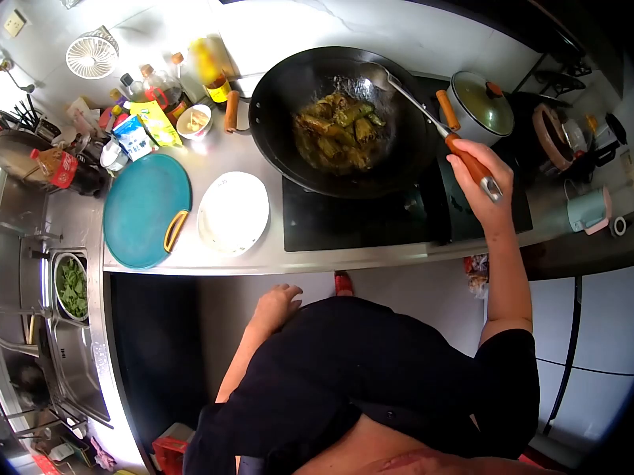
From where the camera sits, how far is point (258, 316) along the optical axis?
1.490 ft

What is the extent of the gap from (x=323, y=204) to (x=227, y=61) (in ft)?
1.628

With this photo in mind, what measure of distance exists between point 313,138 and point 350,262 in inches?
12.22

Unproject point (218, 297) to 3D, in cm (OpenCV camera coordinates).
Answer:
(-48.3, 30.5, 112.0)

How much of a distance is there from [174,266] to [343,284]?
915mm

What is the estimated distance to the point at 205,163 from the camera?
63.2cm

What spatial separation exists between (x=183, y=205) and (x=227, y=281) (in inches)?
23.27

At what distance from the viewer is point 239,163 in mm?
662

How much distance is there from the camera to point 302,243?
58.3 centimetres

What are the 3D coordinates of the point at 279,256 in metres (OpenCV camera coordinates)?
(-0.089, 0.046, 0.582)

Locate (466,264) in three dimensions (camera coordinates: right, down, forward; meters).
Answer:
(0.923, 0.178, 1.287)

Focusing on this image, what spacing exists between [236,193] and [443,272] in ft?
4.013

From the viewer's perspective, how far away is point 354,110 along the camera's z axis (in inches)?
19.91

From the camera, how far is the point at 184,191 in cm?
59.0

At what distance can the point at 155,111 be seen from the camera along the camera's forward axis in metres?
0.470

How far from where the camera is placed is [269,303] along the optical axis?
0.467 metres

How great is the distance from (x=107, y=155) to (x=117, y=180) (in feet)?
0.325

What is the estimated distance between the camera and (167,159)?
60.3cm
